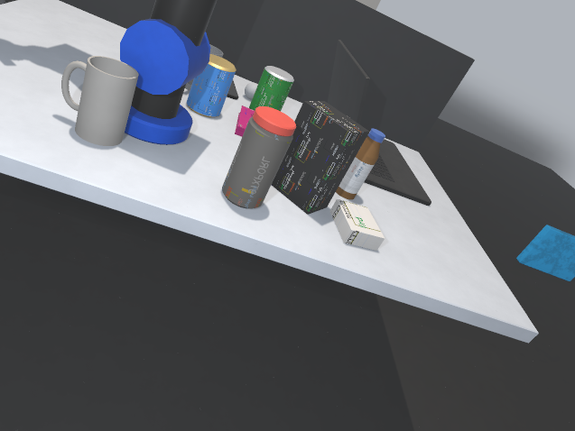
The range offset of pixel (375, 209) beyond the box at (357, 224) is 6.1 inches.
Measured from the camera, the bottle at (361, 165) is 32.6 inches away.
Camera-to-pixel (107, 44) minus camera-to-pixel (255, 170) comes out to 14.6 inches.
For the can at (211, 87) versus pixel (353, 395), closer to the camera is the can at (211, 87).
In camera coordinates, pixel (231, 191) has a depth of 26.2 inches.
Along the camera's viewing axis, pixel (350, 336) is 59.5 inches out.
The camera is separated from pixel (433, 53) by 49.4 inches.
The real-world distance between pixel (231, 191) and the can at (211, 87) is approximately 12.0 inches.
